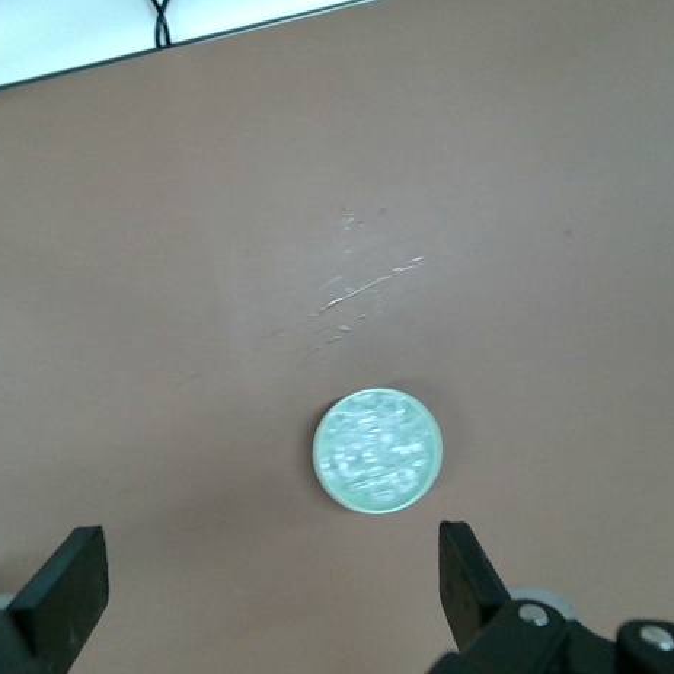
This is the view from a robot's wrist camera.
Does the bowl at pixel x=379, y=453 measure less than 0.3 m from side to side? yep
